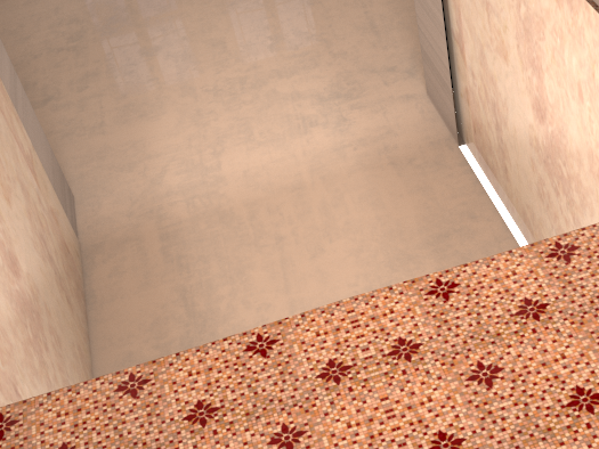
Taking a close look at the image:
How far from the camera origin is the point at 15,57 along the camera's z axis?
1355 centimetres

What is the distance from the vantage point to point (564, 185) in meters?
7.39

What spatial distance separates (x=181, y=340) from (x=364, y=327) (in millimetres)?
4772

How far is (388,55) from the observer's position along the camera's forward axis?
38.7 feet

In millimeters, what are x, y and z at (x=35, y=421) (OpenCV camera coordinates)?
(-1099, 827, 4272)

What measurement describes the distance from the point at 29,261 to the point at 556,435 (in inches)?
203

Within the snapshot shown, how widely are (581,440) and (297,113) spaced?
7.98 metres

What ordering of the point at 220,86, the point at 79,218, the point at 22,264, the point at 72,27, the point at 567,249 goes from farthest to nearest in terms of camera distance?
the point at 72,27 > the point at 220,86 > the point at 79,218 > the point at 22,264 > the point at 567,249

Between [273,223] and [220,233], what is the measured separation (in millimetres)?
519

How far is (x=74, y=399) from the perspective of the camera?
4.32 metres

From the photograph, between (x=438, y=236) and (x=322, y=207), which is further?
(x=322, y=207)

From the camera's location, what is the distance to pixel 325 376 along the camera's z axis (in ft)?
13.5

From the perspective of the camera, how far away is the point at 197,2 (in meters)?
13.8

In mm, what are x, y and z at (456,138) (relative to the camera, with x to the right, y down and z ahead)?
(1593, -868, 10167)

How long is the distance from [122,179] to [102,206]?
0.46 m

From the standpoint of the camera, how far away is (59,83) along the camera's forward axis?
42.0ft

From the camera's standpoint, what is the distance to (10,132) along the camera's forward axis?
8711 millimetres

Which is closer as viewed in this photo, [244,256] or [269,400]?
[269,400]

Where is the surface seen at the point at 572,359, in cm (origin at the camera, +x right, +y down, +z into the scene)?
(109, 54, 391)

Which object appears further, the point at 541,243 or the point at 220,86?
the point at 220,86

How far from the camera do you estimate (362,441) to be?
3818mm

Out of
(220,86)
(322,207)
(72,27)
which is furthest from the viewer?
(72,27)

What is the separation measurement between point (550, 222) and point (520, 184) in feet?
2.17
